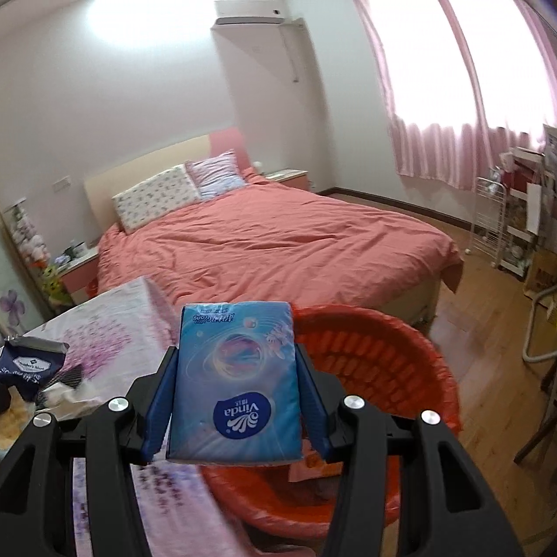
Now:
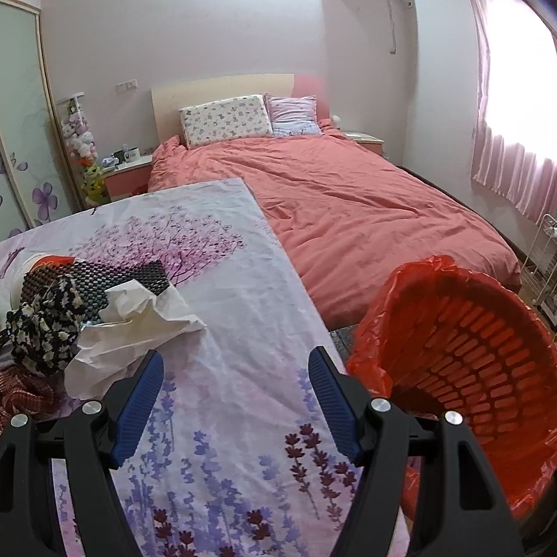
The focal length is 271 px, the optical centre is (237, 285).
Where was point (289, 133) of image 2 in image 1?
[215, 193]
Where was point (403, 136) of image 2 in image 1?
[328, 158]
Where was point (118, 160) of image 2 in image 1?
[69, 258]
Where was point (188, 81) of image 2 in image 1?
[115, 167]
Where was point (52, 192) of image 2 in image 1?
[17, 297]
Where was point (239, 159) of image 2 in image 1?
[172, 235]
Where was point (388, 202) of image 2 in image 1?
[306, 237]
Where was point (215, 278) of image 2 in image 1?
[111, 370]
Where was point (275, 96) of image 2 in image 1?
[196, 161]
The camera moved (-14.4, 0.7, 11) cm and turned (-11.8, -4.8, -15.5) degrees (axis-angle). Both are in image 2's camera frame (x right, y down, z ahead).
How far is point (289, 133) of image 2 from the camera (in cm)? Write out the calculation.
Same point in image 1: (215, 193)
Lens distortion: too large to triangulate
Estimated depth ≈ 182.4 cm
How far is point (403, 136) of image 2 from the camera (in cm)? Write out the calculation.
Same point in image 1: (328, 158)
Lens distortion: too large to triangulate
Estimated depth ≈ 228.2 cm
